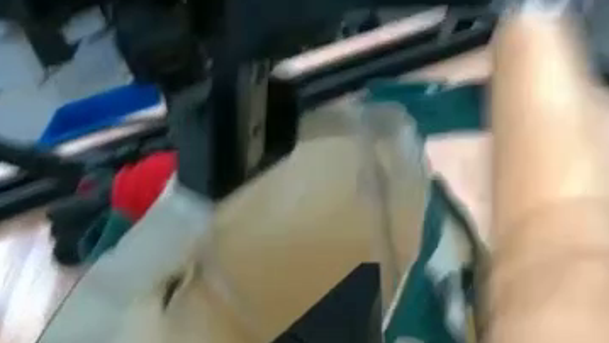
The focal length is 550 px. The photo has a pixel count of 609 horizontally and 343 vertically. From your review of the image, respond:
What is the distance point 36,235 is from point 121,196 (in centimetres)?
14.5

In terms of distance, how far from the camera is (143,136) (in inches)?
25.17

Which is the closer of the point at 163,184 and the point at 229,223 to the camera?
the point at 229,223

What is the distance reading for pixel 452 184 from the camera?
41.1cm

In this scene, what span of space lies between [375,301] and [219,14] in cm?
10.1

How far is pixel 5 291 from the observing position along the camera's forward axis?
0.482 metres

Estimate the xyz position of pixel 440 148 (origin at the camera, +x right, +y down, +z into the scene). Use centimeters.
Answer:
(11.7, -2.0, 46.1)

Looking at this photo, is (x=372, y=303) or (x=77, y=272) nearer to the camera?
(x=372, y=303)

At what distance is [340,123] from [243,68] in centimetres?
4.9

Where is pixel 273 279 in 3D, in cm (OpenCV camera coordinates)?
(-1.0, 3.8, 19.7)

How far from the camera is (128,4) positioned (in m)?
0.160

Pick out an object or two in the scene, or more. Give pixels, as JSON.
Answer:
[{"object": "wooden handle", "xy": [555, 204]}]

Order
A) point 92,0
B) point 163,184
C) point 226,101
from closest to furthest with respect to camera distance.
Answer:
point 92,0, point 226,101, point 163,184

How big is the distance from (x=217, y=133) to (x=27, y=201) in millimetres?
485

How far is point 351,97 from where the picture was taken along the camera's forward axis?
60.5cm

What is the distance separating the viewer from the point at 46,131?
227.2cm

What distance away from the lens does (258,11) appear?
0.502ft

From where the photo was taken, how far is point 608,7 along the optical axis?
272.5 cm
